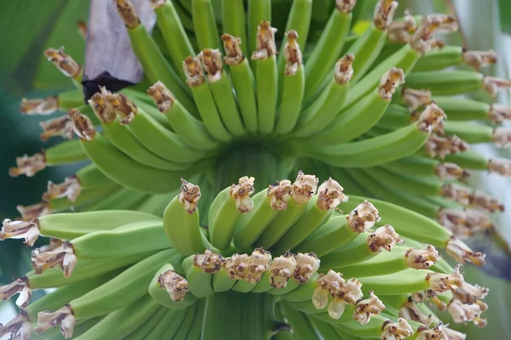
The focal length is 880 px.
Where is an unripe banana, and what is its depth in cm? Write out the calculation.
Location: (229, 212)
Edges: (213, 245), (247, 177)
Size in pixels = √((247 - 213)² + (245 - 177)²) = 76 px
True size ≈ 6.9 cm
Depth = focal length · true size / size in pixels = 880 · 6.9 / 76 = 79.9 cm
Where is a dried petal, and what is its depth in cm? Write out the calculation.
Location: (54, 259)
Edges: (32, 261), (76, 257)
Size in pixels = √((76 - 32)² + (261 - 257)²) = 44 px
True size ≈ 3.9 cm
Depth = focal length · true size / size in pixels = 880 · 3.9 / 44 = 78.0 cm
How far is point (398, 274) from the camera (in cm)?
83.6
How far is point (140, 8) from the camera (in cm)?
94.6
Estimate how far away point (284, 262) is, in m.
0.767
